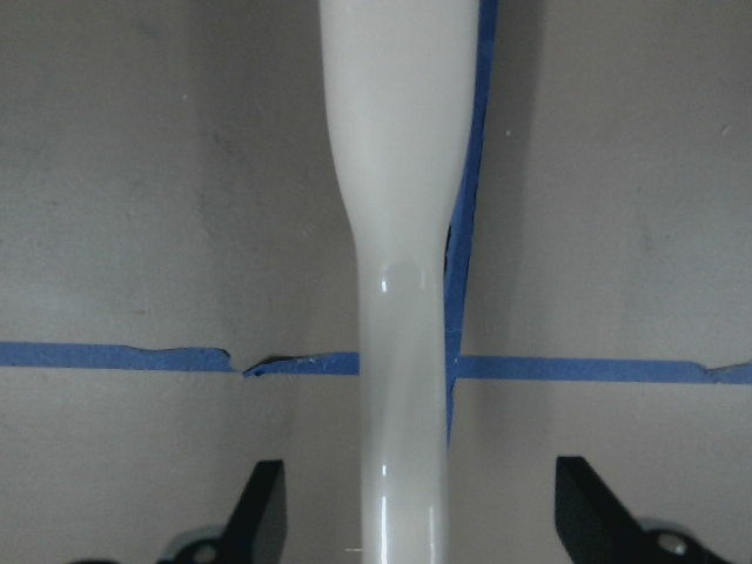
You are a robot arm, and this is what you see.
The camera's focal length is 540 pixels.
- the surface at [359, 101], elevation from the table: 5.3 centimetres.
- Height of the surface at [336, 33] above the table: 5.2 centimetres.
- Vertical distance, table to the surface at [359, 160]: 5.3 centimetres.
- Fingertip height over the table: 5.9 centimetres.
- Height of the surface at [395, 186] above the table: 5.6 centimetres.
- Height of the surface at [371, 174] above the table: 5.4 centimetres.
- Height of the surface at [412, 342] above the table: 6.1 centimetres.
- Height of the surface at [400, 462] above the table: 7.0 centimetres.
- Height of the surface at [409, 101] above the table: 5.5 centimetres.
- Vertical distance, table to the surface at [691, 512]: 0.0 centimetres.
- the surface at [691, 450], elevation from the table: 0.0 centimetres.
